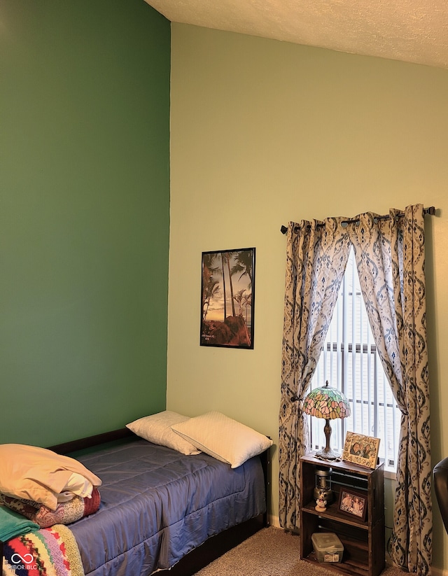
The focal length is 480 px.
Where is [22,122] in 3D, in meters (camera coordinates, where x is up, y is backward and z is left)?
(1.02, -2.95, 1.24)

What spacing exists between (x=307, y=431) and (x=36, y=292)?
77.0 inches

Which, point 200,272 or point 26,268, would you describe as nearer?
point 26,268

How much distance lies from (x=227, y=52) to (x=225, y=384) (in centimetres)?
258

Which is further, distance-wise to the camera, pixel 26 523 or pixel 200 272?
pixel 200 272

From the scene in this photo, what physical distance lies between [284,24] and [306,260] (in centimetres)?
143

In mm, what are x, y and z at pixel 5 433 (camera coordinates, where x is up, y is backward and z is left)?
(-852, -2805, 1276)

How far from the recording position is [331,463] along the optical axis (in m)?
2.82

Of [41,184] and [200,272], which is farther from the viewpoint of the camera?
[200,272]

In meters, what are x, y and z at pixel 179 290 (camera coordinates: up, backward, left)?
(-0.02, -3.96, 0.37)

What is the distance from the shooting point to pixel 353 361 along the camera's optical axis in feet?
10.1

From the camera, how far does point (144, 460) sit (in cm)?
306

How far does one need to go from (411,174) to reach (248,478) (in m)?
2.16

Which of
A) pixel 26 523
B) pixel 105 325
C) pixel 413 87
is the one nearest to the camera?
pixel 26 523

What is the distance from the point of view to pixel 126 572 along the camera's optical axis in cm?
229

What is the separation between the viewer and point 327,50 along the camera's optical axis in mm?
3209

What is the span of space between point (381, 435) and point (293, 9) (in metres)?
2.48

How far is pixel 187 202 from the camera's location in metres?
3.93

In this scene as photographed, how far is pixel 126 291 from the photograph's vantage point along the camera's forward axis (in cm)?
362

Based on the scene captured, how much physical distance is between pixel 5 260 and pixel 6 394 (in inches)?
31.1

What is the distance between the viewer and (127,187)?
367 cm

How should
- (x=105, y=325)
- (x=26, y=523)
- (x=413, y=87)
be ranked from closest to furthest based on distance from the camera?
(x=26, y=523), (x=413, y=87), (x=105, y=325)

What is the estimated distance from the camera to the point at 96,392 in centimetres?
337
